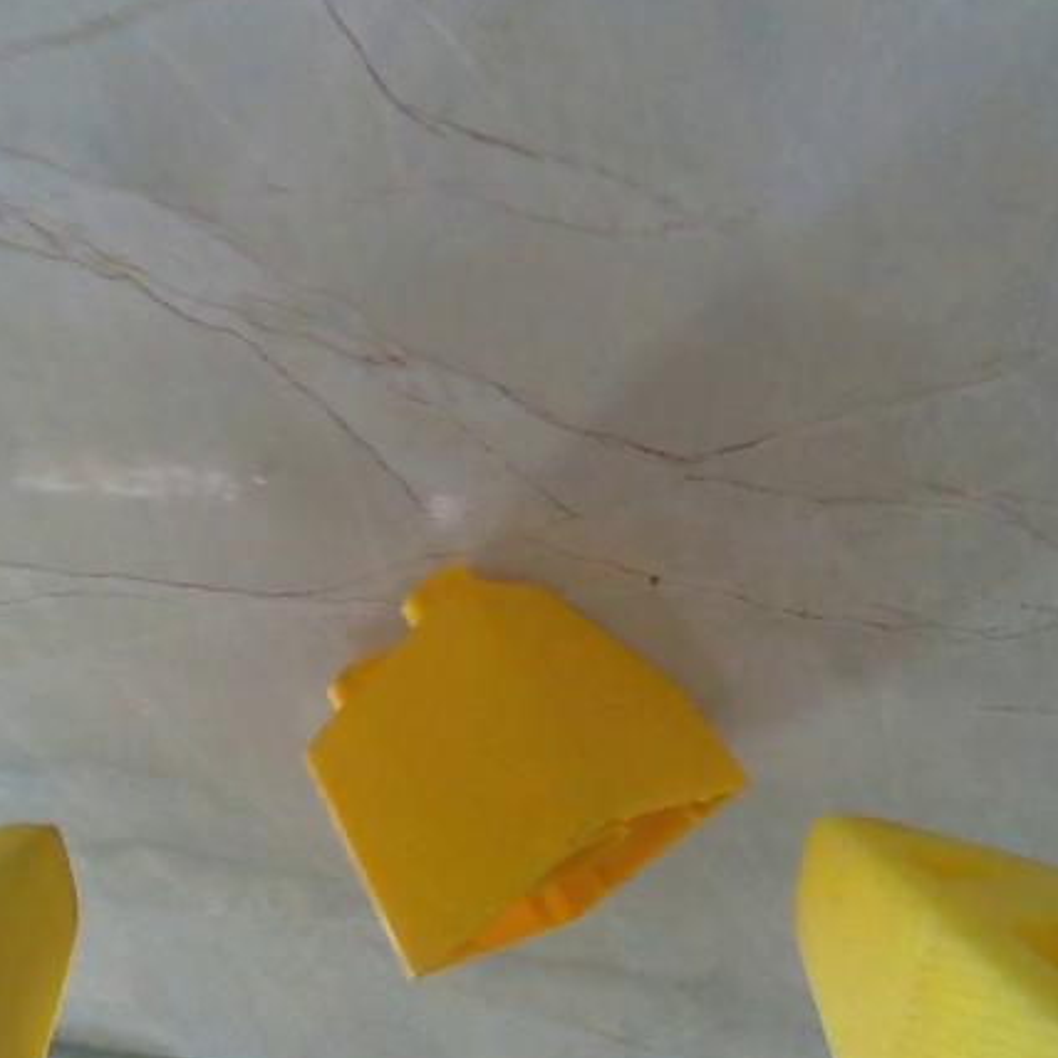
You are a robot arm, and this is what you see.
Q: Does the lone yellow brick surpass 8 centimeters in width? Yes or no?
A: no
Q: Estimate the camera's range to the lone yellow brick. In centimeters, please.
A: 9.7
